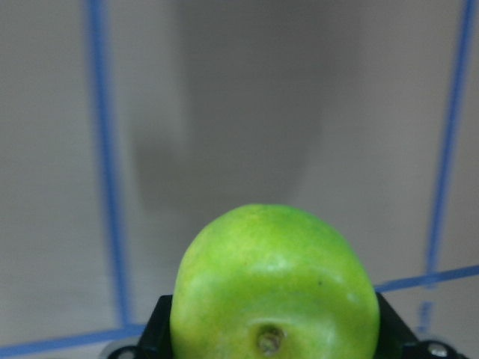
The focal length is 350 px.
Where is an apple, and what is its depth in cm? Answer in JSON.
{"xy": [272, 284], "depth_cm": 11.9}
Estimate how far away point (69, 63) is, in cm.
19.9
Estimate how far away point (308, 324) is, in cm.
11.9
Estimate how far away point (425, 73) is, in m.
0.247
